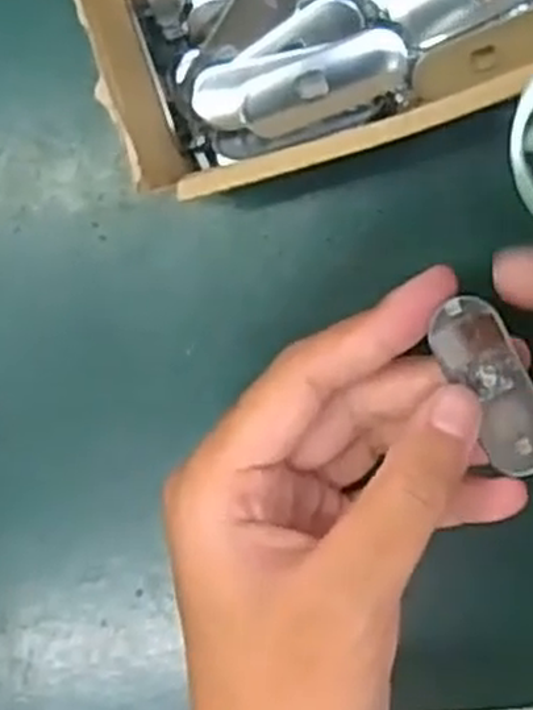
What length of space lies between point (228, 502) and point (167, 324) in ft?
0.278

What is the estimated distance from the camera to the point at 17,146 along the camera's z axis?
0.985ft

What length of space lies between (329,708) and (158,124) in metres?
0.153

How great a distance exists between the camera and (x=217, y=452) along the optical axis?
0.236 m

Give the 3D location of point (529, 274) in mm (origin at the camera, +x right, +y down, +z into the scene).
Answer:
(56, -17, 197)

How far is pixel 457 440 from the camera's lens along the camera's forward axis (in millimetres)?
232

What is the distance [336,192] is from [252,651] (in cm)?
13.5

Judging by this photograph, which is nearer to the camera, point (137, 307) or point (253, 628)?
point (253, 628)

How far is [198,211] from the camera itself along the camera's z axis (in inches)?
11.55

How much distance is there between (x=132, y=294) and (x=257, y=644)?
117 millimetres

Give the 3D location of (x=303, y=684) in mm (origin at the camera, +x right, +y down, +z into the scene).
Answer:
(9, 73, 228)

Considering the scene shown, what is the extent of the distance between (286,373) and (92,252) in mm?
96

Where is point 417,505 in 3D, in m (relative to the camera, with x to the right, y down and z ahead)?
(0.035, 0.034, 0.225)

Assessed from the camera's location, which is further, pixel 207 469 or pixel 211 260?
pixel 211 260

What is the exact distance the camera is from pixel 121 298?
30.2cm

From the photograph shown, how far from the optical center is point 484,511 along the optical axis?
24.7 centimetres

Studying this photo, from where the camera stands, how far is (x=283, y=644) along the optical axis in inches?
9.05

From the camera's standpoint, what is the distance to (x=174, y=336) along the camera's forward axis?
1.000ft

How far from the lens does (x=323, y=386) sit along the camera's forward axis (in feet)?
0.774

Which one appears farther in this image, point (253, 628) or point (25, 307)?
point (25, 307)

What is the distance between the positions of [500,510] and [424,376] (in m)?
0.039
